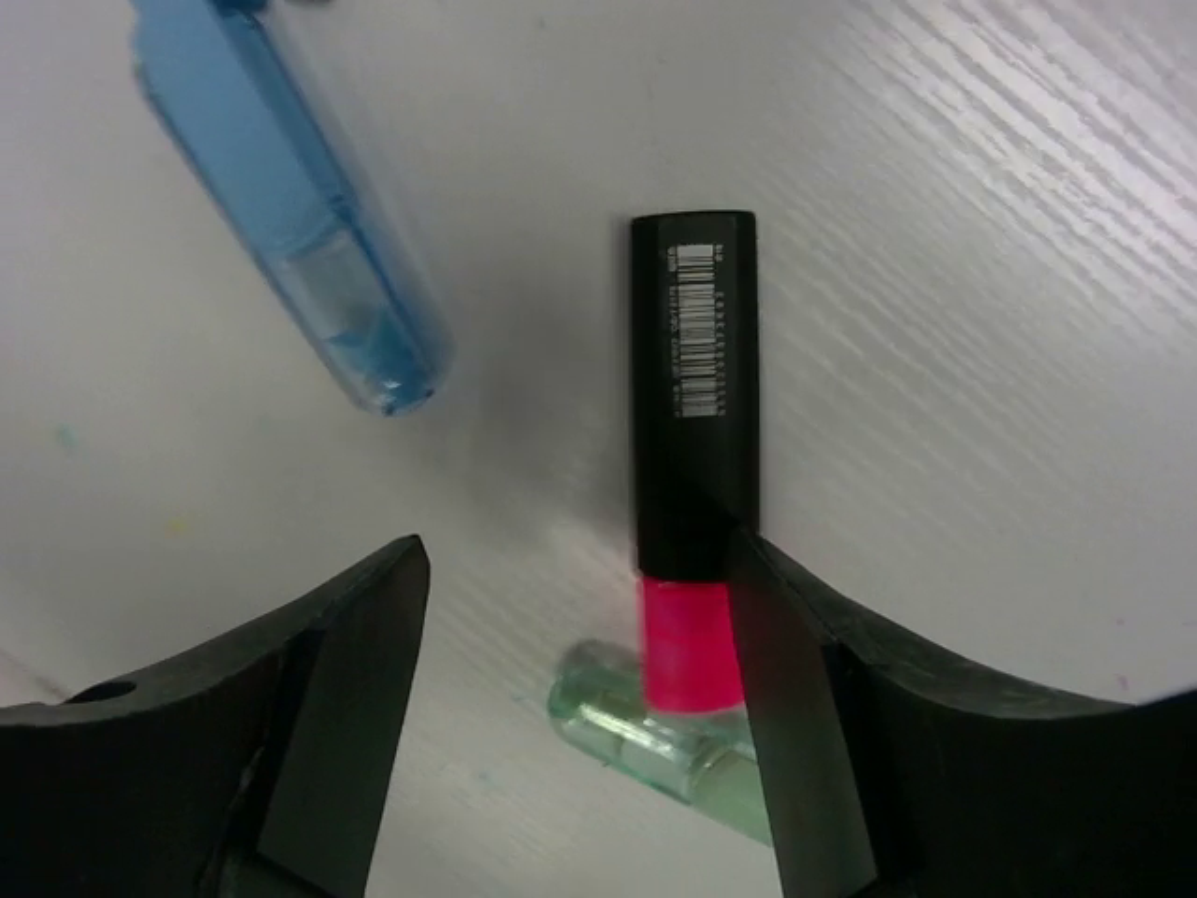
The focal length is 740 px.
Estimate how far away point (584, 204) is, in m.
0.15
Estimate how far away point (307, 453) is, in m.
0.18
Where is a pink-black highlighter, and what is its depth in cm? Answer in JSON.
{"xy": [696, 345], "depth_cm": 14.7}
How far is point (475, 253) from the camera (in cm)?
15.9
